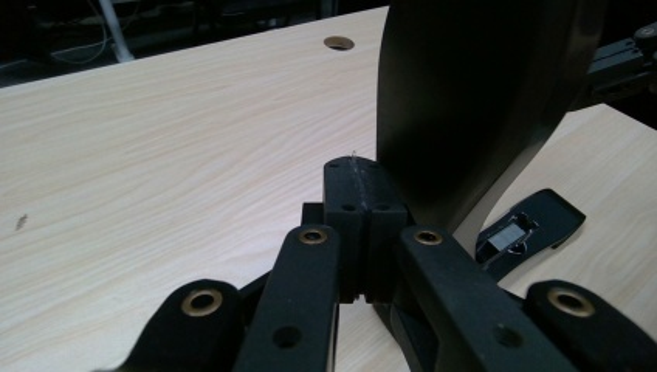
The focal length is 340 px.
<question>depth from camera for the spot at <45, 354>
A rough figure will do. Answer in a sentence.</question>
<answer>In this image, the depth of the spot at <45, 354> is roughly 22 cm.</answer>
<question>Find the depth of the spot at <188, 272>. A rough figure will do. Answer in a sentence.</question>
<answer>As far as I can tell, the spot at <188, 272> is 26 cm from the camera.</answer>
<question>Can you tell me which is farther away, the spot at <180, 53> or the spot at <352, 220>? Answer in a sentence.</question>
<answer>Of the pair the spot at <180, 53> and the spot at <352, 220>, the one farther out is the spot at <180, 53>.</answer>
<question>Work out whether the spot at <16, 261> or the spot at <340, 104> is the more distant one. Answer in a sentence.</question>
<answer>Of the pair the spot at <16, 261> and the spot at <340, 104>, the one farther out is the spot at <340, 104>.</answer>
<question>Checking: how far is the spot at <20, 182> from my camera right now? A rough figure will do. Answer in a sentence.</question>
<answer>The spot at <20, 182> is at a depth of 30 cm.</answer>
